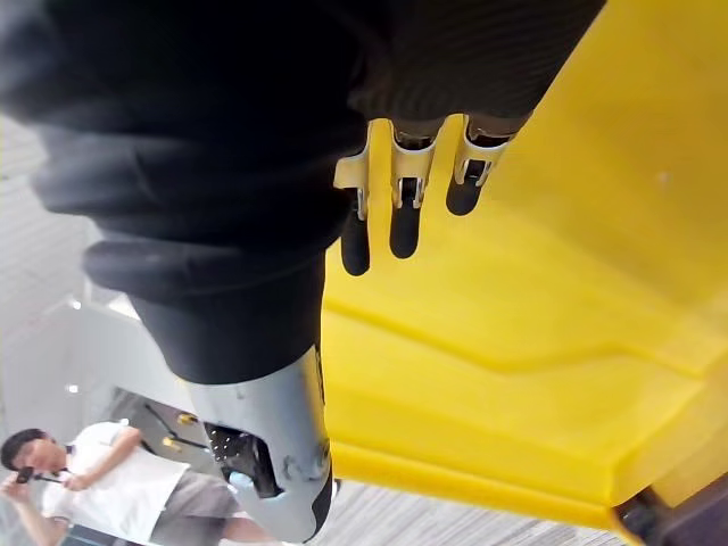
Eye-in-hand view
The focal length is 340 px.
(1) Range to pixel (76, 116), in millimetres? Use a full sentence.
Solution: The camera sees pixel (76, 116) at a depth of 41 millimetres.
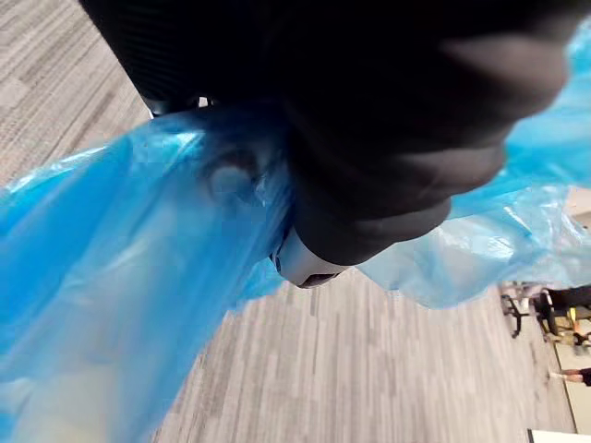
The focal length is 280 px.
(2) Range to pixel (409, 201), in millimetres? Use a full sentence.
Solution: The camera sees pixel (409, 201) at a depth of 67 millimetres.
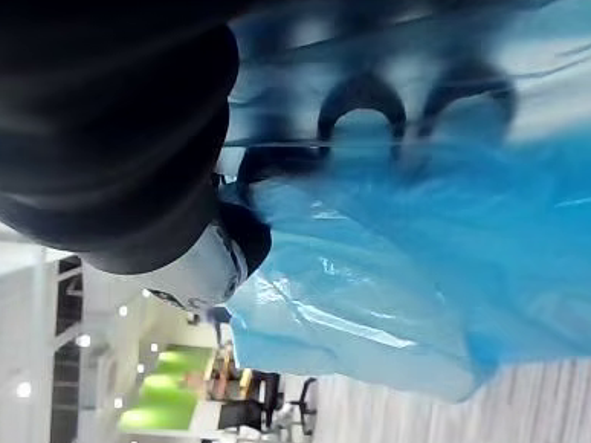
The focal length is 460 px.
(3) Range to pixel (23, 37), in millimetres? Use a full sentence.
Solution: The camera sees pixel (23, 37) at a depth of 83 millimetres.
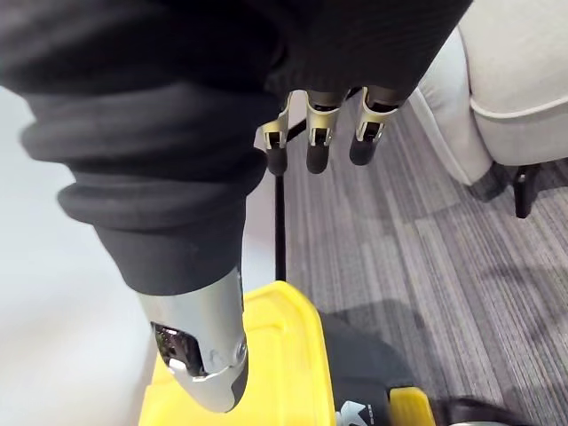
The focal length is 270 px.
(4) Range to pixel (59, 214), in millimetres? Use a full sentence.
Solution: The camera sees pixel (59, 214) at a depth of 475 millimetres.
